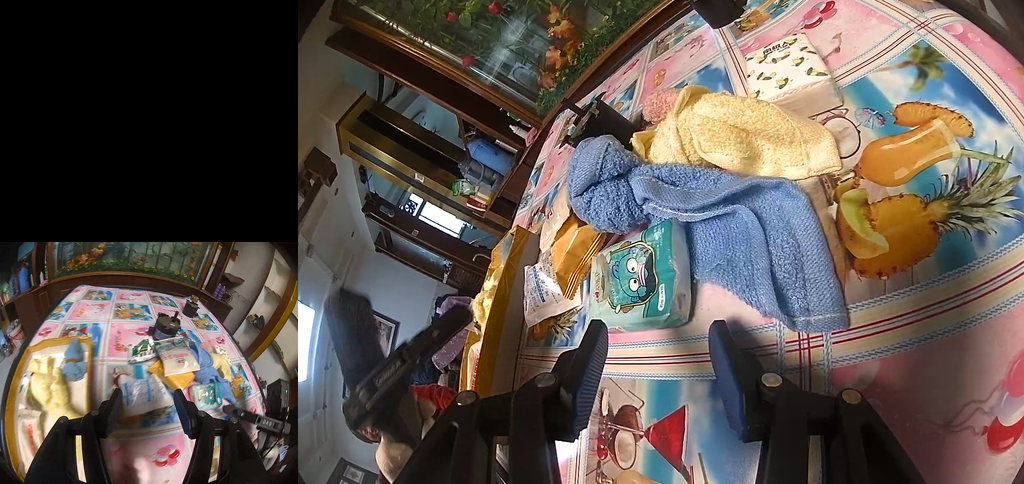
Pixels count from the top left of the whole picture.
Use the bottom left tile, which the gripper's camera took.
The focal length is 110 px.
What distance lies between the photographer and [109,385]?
0.20 m

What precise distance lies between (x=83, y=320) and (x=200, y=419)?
36.2cm

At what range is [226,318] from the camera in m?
1.36

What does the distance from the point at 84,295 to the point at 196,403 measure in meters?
0.55

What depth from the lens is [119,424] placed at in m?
0.16

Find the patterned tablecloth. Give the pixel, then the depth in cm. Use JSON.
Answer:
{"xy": [167, 456], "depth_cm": 14.1}

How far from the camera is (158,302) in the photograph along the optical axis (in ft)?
1.50

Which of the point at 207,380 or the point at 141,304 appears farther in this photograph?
the point at 141,304

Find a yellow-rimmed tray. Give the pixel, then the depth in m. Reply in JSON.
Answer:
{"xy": [89, 357], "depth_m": 0.175}

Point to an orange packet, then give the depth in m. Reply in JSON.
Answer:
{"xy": [175, 377], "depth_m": 0.193}

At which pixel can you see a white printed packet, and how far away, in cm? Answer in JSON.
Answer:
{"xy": [143, 392], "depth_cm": 17.5}

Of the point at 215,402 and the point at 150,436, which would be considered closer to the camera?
the point at 150,436

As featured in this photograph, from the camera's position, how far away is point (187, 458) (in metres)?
0.14

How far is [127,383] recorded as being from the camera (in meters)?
0.18

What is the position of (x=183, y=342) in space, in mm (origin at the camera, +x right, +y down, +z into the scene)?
(76, -44, 232)

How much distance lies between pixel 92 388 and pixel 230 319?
1.86 metres

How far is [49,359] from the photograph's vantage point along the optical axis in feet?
0.51

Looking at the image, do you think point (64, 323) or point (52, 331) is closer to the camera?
point (52, 331)

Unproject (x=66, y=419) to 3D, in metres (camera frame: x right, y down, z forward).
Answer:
(-0.061, 0.042, 0.062)

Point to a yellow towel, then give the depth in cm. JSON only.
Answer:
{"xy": [50, 388], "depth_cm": 11.8}

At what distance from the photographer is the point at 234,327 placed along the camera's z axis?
1223 mm

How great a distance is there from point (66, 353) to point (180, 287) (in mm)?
1385

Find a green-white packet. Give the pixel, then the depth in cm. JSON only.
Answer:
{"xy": [143, 352], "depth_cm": 23.4}
